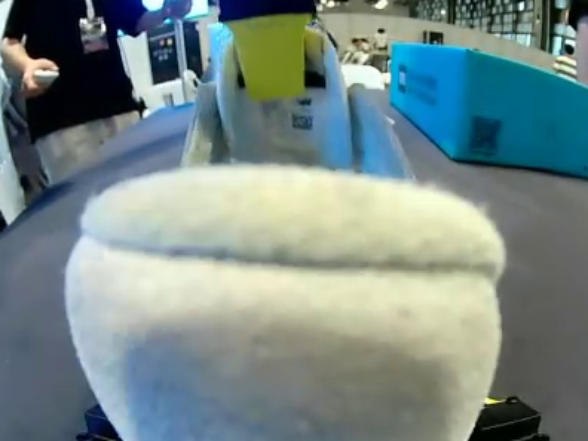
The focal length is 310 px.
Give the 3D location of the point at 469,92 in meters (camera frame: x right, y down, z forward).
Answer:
(0.192, -0.153, 0.293)

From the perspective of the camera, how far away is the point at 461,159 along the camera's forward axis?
338 millimetres

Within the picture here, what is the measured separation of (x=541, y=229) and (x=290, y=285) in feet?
0.921

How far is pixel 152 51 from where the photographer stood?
3917 millimetres

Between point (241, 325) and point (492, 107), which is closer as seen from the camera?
point (241, 325)

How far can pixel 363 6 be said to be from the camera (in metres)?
4.874

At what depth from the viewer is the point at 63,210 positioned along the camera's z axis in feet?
1.095

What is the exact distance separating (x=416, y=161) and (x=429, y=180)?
53 millimetres

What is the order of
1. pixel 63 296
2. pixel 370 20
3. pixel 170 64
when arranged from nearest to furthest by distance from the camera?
pixel 63 296 < pixel 170 64 < pixel 370 20

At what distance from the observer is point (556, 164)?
31.8 cm

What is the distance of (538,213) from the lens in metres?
0.240

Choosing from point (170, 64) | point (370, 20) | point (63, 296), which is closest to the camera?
point (63, 296)

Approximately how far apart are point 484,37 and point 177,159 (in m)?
6.863

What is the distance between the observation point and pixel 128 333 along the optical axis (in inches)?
1.52

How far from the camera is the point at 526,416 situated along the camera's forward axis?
0.050m

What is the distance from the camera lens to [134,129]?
67.6cm

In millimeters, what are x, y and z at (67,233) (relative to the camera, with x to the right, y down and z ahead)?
(-246, 3, 275)

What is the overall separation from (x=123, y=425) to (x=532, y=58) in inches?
290.00

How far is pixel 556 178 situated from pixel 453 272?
42.9 centimetres

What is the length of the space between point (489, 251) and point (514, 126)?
37.4 centimetres

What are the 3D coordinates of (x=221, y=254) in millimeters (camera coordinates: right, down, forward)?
(-10, 5, 42)

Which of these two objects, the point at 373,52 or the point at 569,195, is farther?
the point at 373,52

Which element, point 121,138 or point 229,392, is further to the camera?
point 121,138
